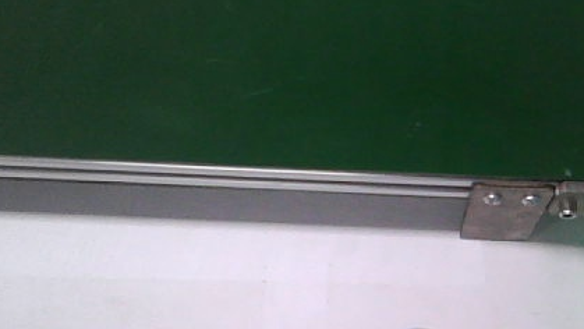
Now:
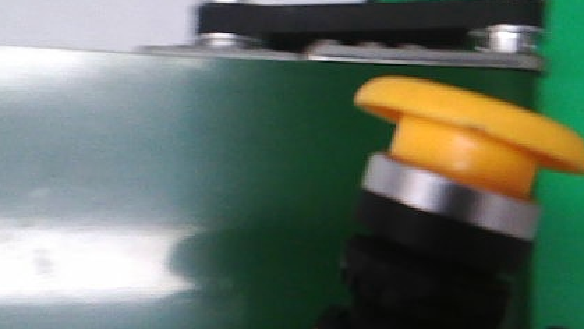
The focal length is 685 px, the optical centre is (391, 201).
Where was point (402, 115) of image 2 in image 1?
out of view
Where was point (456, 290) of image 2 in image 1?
out of view
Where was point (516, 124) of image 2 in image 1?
out of view
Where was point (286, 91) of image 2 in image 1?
out of view
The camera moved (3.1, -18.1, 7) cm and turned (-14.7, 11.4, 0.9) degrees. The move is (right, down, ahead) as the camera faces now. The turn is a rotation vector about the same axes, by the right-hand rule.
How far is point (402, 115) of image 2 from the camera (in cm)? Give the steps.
Match in image 1: out of view, so can't triangulate
Depth ≈ 11.0 cm
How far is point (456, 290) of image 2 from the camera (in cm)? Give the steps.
Match in image 1: out of view, so can't triangulate
Depth ≈ 9.7 cm
